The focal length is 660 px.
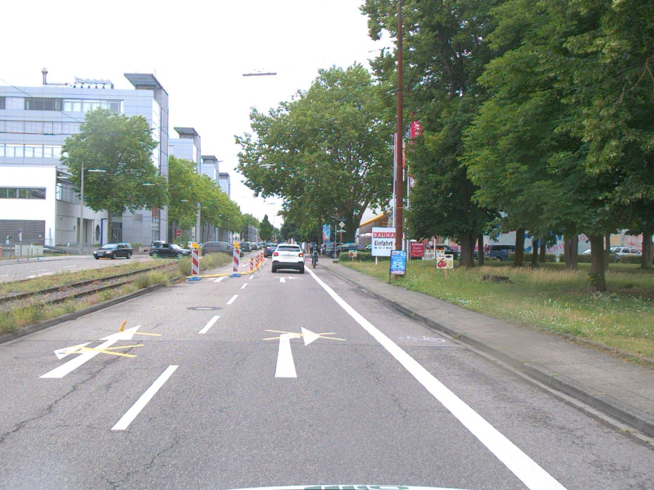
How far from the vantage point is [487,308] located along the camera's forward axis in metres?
15.5

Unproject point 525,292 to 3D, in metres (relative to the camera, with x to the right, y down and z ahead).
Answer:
(6.66, 1.51, 22.23)

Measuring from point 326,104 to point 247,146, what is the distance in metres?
10.5

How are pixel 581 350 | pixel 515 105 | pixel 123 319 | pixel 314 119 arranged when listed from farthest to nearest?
pixel 314 119 > pixel 515 105 > pixel 123 319 > pixel 581 350

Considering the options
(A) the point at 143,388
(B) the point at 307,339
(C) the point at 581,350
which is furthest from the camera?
(B) the point at 307,339

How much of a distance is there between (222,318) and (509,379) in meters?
7.52

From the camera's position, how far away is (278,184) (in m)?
74.5

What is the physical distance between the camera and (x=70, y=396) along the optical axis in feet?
22.2

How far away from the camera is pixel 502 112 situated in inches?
858

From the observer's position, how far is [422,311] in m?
16.2

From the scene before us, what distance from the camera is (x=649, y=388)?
710 centimetres

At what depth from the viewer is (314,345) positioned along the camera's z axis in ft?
35.0

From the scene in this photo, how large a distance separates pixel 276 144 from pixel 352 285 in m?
47.1

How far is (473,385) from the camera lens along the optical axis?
7.70 meters

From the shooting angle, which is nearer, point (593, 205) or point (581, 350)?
point (581, 350)

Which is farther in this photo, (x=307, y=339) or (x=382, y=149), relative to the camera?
(x=382, y=149)

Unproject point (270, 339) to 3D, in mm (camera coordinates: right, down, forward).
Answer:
(-942, 1495, 10933)

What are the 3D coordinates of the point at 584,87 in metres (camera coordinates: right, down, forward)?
(7.17, -4.19, 18.40)

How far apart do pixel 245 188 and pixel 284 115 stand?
9.95 meters

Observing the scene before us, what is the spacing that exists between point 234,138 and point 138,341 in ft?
218

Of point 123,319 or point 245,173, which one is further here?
point 245,173

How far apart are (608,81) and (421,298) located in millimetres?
7496

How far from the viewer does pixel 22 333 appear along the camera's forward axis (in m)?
10.9
